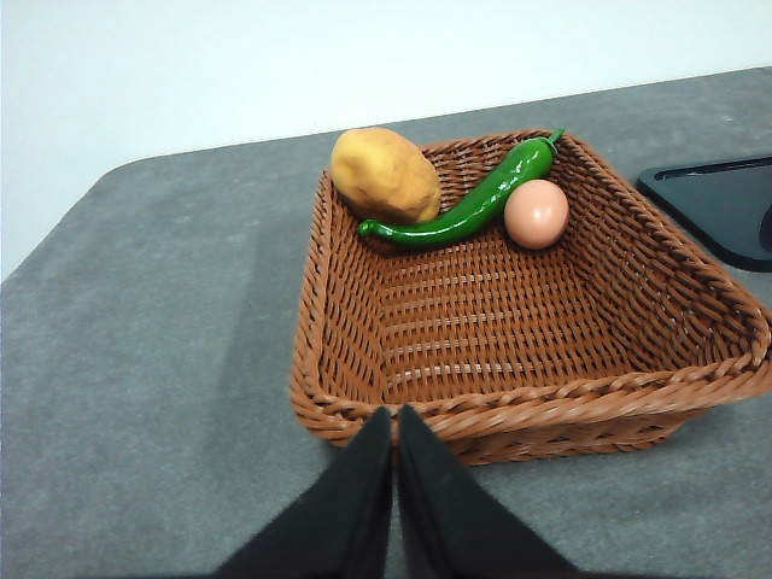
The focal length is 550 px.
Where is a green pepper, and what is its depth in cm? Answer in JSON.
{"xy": [465, 212], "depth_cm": 39.2}
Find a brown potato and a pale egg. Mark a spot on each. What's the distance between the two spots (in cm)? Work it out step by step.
Brown potato: at (384, 175), depth ≈ 35.6 cm
Pale egg: at (537, 215), depth ≈ 36.0 cm
Difference in the image plane ≈ 10.4 cm
Depth difference = 36.0 - 35.6 = 0.4 cm
Straight-line distance = √(difference in the image plane² + depth difference²) = √(10.4² + 0.4²) = 10.4 cm
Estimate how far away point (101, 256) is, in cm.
47.3
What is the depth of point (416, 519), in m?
0.093
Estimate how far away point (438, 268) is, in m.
0.379
